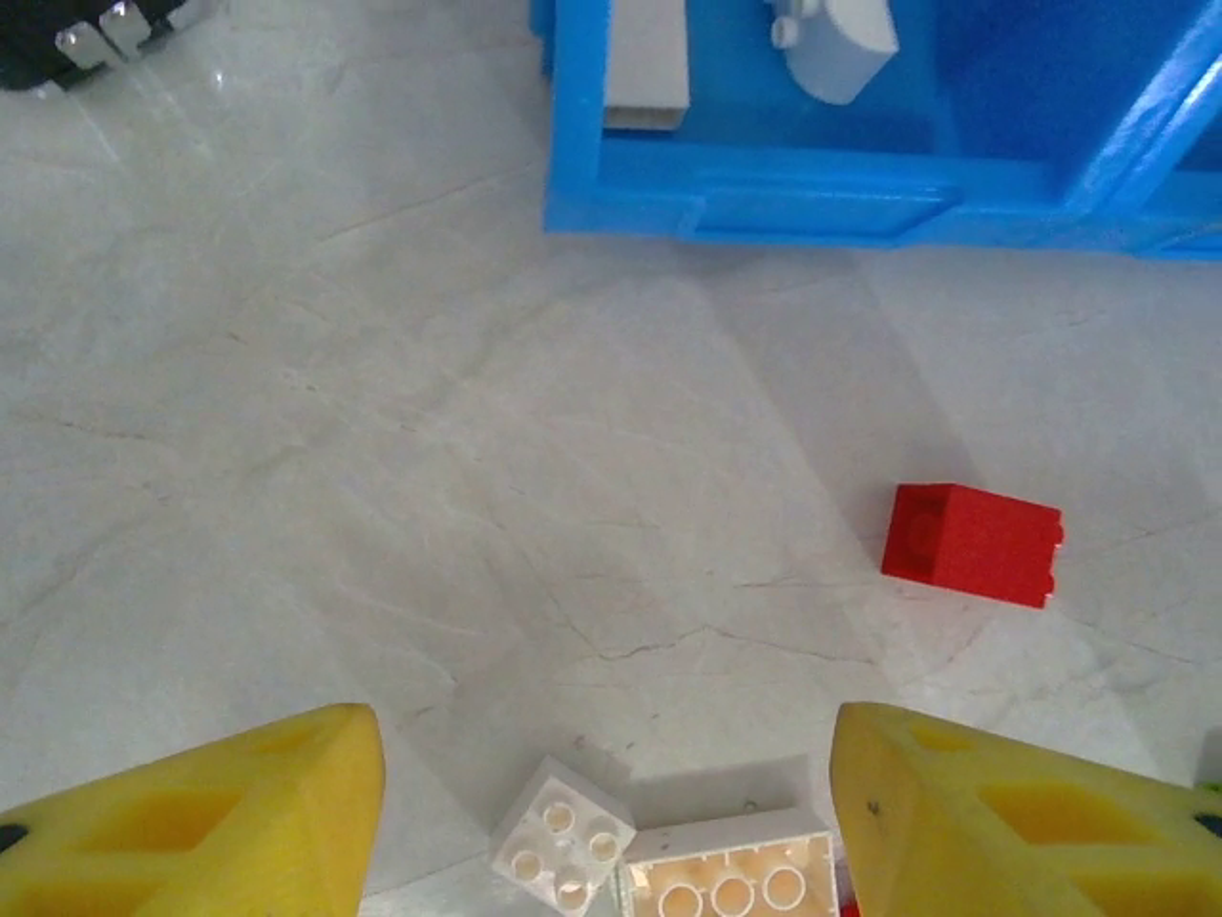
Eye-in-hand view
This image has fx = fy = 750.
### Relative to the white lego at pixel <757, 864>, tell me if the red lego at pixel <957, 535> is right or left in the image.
right

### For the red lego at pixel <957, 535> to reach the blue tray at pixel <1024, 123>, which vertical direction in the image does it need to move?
up

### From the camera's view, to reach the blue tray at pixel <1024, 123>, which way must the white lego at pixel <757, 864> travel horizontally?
right

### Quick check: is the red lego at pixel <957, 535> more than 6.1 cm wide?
no

